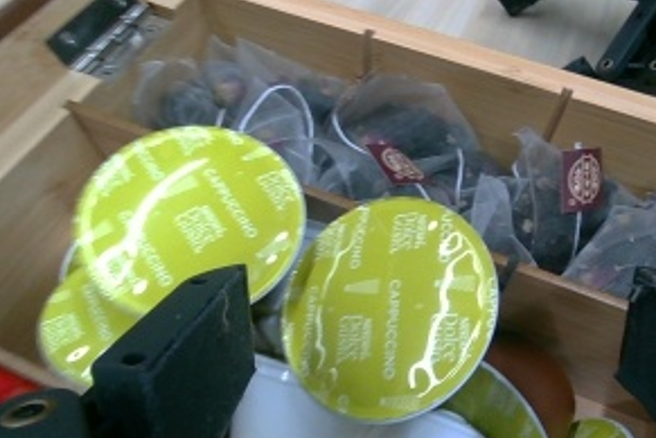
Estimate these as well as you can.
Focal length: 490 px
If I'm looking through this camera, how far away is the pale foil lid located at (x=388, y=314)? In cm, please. I'd say 11.1 centimeters.
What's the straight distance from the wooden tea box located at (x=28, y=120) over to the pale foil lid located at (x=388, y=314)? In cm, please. Looks like 12.6 centimeters.
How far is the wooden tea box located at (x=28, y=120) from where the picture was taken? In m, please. Looks like 0.146 meters.
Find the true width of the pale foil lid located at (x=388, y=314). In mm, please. About 53 millimeters.
